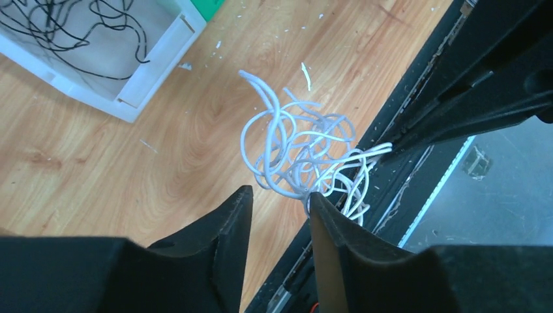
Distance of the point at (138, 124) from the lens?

29 cm

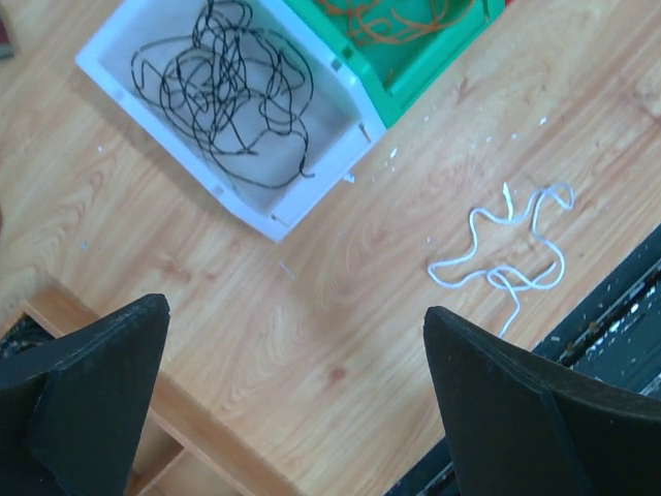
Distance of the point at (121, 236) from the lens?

37 cm

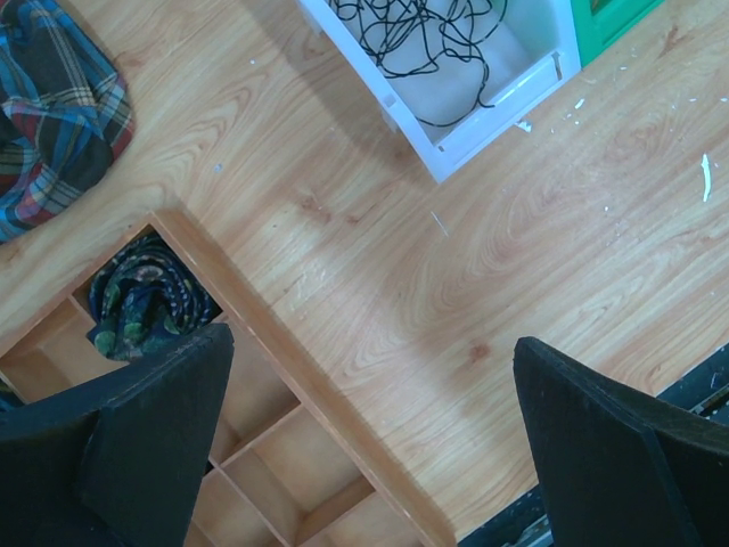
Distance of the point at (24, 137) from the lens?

34 cm

